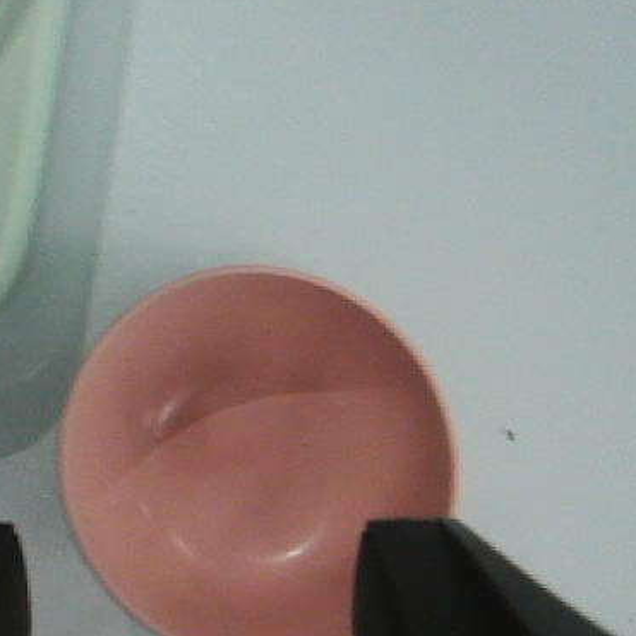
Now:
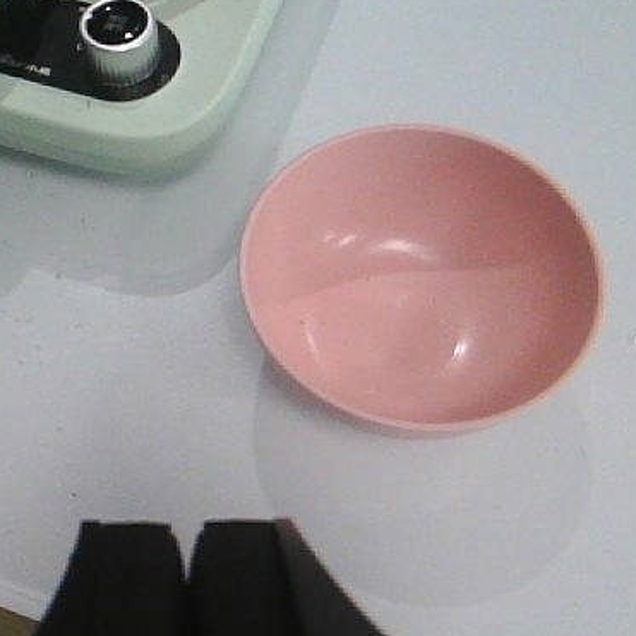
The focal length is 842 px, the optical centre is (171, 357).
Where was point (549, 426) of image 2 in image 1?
hidden
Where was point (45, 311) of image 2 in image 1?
out of view
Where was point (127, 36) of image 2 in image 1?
out of view
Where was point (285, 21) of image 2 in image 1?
[79, 68]
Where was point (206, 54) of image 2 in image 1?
out of view
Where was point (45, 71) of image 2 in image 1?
out of view
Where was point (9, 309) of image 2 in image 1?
out of view
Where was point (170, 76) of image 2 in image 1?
out of view
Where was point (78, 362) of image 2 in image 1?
out of view
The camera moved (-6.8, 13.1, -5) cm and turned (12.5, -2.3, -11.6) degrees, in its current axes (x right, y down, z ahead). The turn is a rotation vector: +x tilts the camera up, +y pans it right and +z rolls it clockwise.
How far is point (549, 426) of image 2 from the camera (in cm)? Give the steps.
Same point in image 1: hidden, so can't triangulate
Depth ≈ 35.1 cm
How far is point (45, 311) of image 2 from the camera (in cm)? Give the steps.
Same point in image 1: out of view, so can't triangulate
Depth ≈ 38.8 cm
